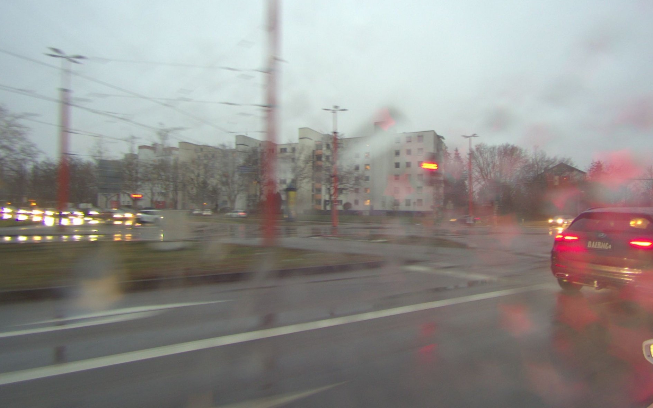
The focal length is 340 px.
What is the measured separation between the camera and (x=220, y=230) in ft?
240

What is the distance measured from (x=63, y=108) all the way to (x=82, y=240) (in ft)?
50.8

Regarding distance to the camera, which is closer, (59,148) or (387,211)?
(59,148)

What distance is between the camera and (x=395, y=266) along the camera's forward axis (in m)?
8.79

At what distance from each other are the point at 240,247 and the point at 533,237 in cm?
995

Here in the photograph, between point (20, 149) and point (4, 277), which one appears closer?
point (4, 277)

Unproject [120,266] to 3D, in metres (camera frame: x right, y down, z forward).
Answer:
(-4.36, 1.28, 7.24)

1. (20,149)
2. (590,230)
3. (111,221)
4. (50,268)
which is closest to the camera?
(590,230)

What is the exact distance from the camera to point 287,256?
930 centimetres

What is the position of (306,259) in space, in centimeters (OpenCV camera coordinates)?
(-50, 133, 851)

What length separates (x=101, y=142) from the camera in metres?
60.8

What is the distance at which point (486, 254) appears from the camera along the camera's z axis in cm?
1189

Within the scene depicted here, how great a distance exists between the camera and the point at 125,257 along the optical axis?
9.42 metres

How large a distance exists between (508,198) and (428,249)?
63.9 m

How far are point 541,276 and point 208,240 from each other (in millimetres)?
13827

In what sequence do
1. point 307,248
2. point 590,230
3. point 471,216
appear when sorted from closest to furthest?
point 590,230 < point 307,248 < point 471,216

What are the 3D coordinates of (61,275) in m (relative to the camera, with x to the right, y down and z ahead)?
(-4.73, 1.23, 6.12)

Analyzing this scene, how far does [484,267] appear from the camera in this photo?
8890mm

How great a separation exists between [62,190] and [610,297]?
31331 mm

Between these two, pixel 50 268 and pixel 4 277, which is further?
pixel 50 268

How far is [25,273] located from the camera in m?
6.44

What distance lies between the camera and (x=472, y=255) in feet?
37.3

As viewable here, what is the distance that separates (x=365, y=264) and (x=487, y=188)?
45164 mm
